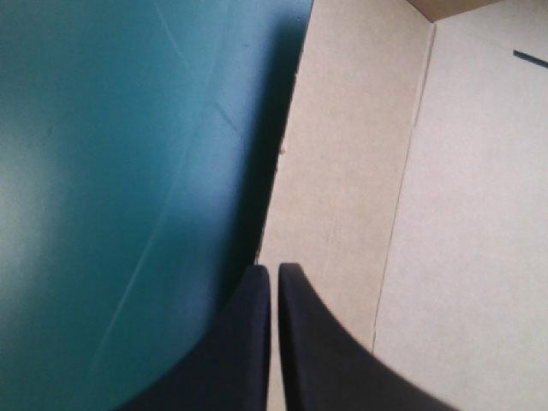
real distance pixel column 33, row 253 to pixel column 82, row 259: 0.8 inches
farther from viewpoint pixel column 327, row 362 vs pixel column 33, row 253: Pixel column 33, row 253
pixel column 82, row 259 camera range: 7.9 inches
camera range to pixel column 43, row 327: 7.7 inches
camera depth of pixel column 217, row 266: 8.9 inches
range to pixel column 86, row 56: 7.9 inches
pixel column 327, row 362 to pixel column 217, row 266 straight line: 6.3 inches
